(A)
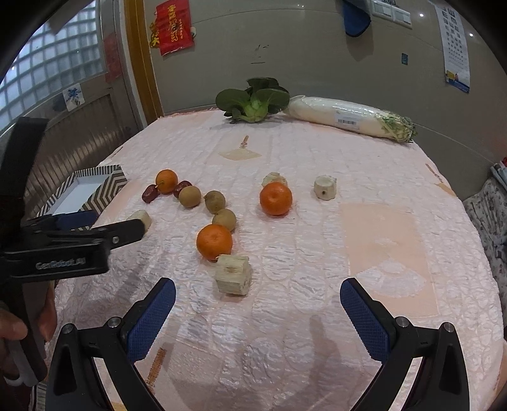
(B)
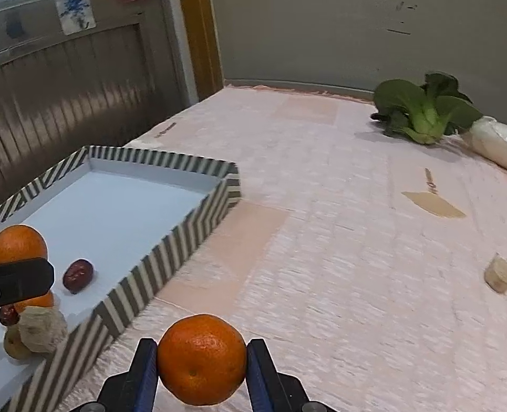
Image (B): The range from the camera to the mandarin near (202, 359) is 10 centimetres.
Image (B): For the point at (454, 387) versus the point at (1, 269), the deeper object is the point at (454, 387).
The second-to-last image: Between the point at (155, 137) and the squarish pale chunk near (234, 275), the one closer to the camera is the squarish pale chunk near (234, 275).
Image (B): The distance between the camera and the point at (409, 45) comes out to 62 centimetres.
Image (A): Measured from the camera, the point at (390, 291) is 14 centimetres away.
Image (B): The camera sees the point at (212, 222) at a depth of 27 centimetres.
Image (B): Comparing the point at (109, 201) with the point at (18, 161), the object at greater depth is the point at (18, 161).
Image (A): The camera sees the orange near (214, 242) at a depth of 16 centimetres.
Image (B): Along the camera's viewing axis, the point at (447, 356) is 17 centimetres out.
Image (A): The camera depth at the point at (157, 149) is 38 centimetres.
